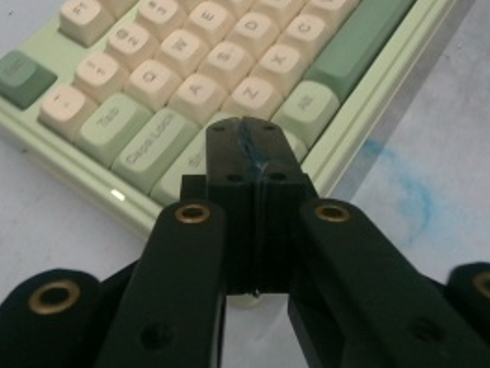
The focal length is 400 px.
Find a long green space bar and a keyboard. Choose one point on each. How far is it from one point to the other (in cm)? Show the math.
Long green space bar: at (338, 69), depth ≈ 15.0 cm
Keyboard: at (195, 39), depth ≈ 16.2 cm
Difference in the image plane ≈ 5.6 cm
Depth difference = 16.2 − 15.0 = 1.2 cm
Total distance = √(difference in the image plane² + depth difference²) = √(5.6² + 1.2²) = 5.7 cm
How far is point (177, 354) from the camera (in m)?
0.050
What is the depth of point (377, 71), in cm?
15.6
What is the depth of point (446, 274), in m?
0.140
